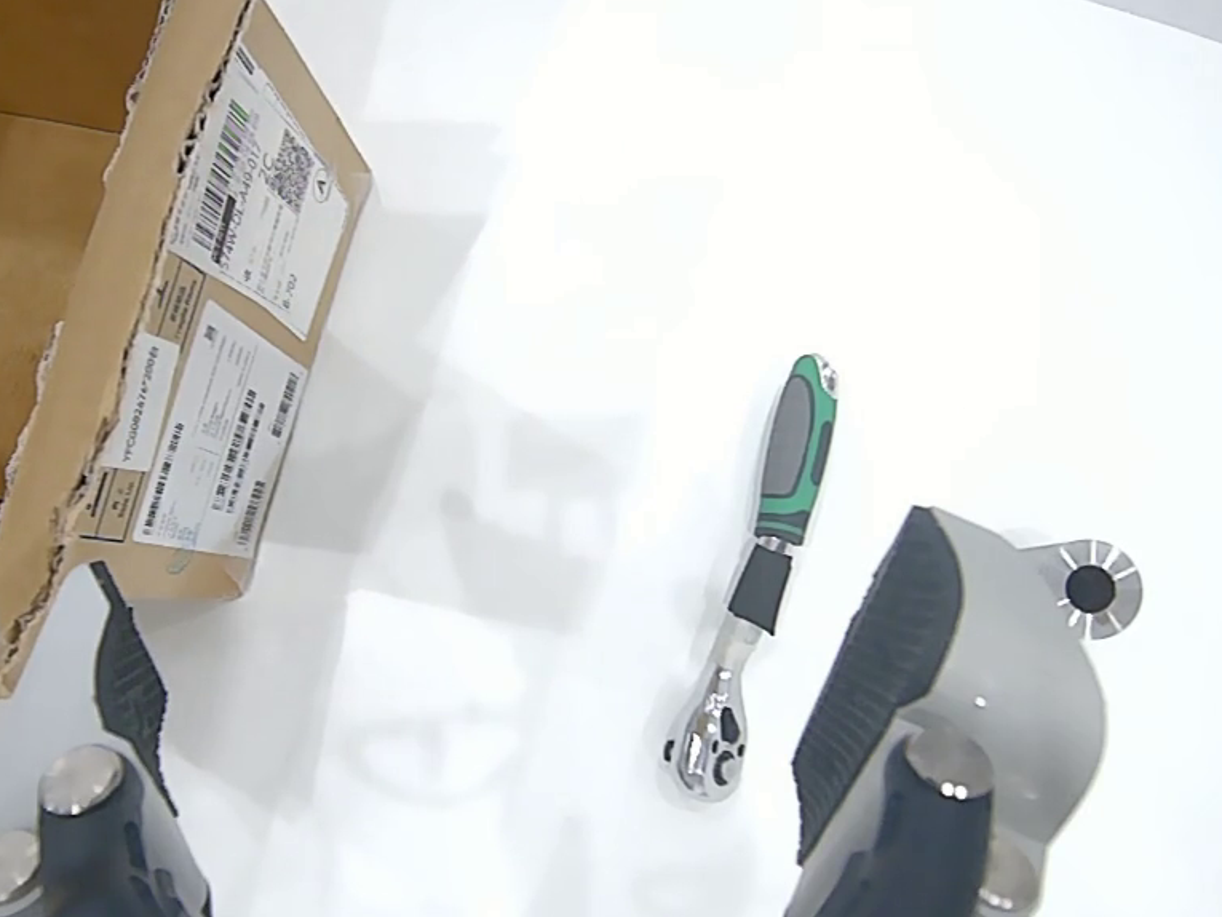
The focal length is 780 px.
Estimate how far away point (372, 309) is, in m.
0.401
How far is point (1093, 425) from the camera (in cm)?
34.3
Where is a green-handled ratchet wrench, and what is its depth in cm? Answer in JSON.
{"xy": [706, 751], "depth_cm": 33.7}
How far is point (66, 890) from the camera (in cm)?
6.8
